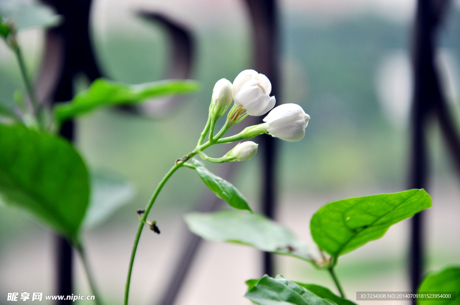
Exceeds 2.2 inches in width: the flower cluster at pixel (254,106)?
no

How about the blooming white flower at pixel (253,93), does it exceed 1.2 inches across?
no

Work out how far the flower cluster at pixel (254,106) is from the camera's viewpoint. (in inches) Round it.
6 inches

